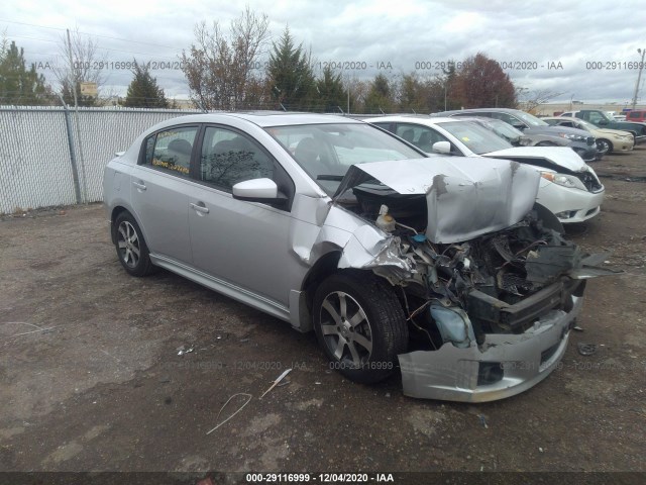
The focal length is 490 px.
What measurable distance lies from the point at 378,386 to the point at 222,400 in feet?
3.21

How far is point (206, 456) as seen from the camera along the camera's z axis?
8.37 ft

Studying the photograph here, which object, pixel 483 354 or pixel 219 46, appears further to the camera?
pixel 219 46

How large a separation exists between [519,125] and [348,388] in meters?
12.0

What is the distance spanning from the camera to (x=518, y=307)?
2697 millimetres

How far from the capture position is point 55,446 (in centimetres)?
268

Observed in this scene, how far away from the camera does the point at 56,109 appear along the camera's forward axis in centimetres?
890

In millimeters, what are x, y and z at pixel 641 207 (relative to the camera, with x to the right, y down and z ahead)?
(5340, -584, 8148)

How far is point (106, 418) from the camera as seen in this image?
289cm

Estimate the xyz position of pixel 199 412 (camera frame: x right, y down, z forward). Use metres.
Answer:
(-0.74, 1.02, 2.91)

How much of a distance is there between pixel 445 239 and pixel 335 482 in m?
1.48

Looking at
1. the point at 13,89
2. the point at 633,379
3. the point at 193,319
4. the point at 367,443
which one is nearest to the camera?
the point at 367,443

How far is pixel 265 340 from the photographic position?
3.78m

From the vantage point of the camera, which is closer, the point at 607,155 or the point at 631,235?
the point at 631,235

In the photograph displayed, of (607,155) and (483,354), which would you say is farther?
(607,155)

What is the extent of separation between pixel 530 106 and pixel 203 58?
28.4 m

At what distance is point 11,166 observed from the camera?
8.51 metres

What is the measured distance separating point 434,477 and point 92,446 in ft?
6.02

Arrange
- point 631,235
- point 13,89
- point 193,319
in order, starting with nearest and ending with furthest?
point 193,319 < point 631,235 < point 13,89

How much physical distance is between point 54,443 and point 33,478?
27 cm

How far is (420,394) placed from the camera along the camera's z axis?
2836 millimetres

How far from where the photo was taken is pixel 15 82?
52.7 feet

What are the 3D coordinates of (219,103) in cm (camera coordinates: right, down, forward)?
(-355, -476, 1667)
